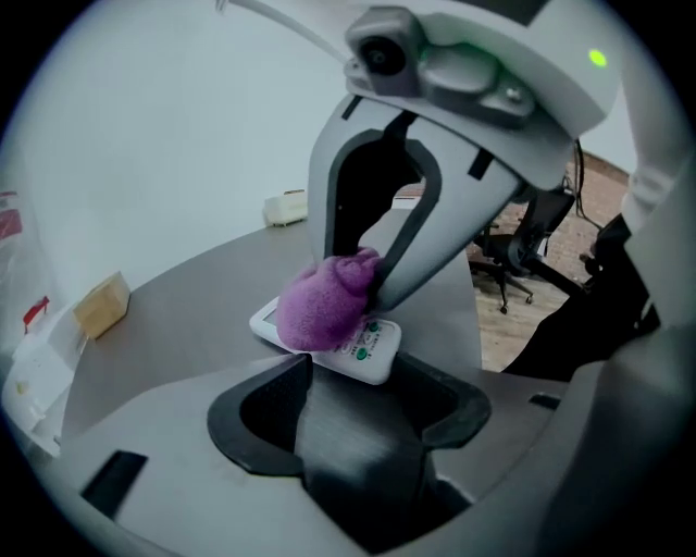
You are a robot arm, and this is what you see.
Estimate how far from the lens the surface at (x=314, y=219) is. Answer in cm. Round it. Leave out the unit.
11
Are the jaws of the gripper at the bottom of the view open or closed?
They are open, with a gap between the two dark fingertips.
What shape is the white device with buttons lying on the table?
It is a flat rectangle with rounded corners.
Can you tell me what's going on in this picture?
A fisheye view shows a grey and white robot gripper holding a fuzzy purple object above a white remote on a grey table, with an office chair in the background.
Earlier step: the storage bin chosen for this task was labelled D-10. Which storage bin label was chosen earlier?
Bin D-10
